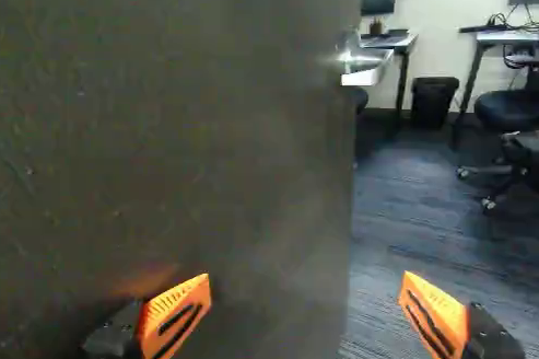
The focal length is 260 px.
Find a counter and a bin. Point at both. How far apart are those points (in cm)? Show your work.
Counter: pixel (527, 37), depth ≈ 162.5 cm
Bin: pixel (434, 99), depth ≈ 224.4 cm
Offset in the image plane ≈ 32.0 cm
Depth offset = 224.4 − 162.5 = 61.9 cm
Total distance = √(offset in the image plane² + depth offset²) = √(32.0² + 61.9²) = 69.7 cm
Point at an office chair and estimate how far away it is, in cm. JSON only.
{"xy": [518, 111], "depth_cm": 129.4}
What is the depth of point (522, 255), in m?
1.256
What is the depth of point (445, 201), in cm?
162.0
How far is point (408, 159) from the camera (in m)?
2.043
